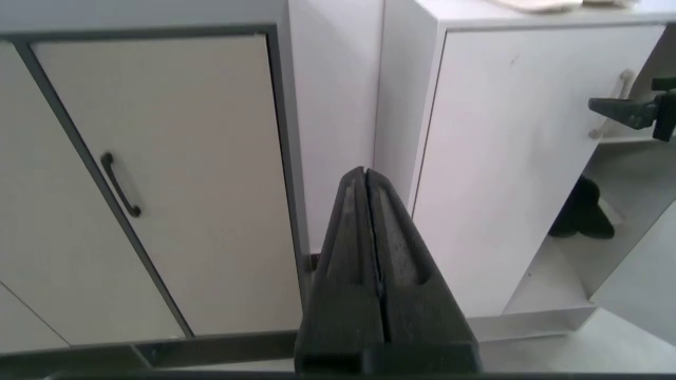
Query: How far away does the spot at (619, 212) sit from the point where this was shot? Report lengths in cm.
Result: 67.5 cm
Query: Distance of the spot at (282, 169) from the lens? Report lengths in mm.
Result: 443 mm
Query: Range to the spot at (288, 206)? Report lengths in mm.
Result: 483 mm
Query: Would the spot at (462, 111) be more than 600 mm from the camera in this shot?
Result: nope
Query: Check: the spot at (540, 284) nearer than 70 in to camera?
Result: yep
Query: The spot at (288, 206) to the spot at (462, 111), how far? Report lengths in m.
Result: 0.261 m
